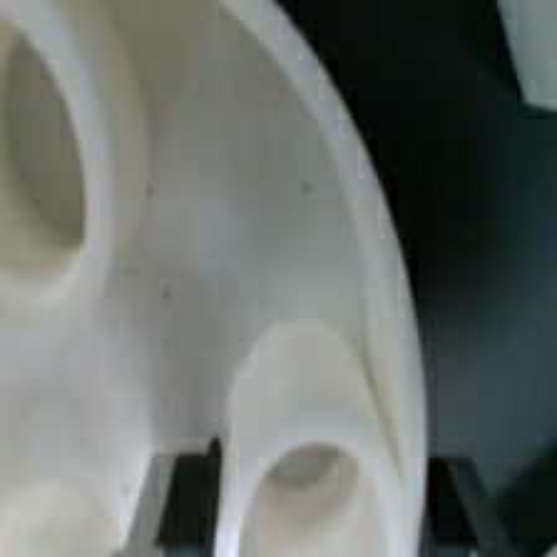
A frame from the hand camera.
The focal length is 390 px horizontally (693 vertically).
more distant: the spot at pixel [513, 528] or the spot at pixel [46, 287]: The spot at pixel [513, 528].
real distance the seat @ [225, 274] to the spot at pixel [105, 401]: 29 millimeters.
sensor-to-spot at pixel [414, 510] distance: 75 millimeters.
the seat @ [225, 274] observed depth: 78 millimeters.
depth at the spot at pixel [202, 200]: 75 millimeters.
